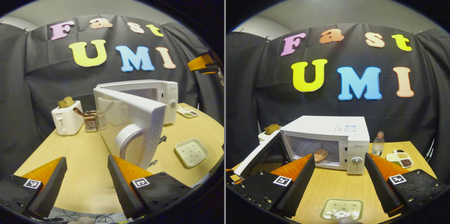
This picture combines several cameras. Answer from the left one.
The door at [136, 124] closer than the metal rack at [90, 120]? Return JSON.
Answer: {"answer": true}
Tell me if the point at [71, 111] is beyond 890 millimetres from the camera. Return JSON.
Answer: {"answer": false}
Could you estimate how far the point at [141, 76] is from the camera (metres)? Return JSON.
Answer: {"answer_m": 0.898}
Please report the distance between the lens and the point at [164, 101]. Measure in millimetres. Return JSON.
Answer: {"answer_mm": 489}
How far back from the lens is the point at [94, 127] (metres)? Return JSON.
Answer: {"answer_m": 0.568}
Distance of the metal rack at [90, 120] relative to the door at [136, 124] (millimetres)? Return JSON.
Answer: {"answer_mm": 423}
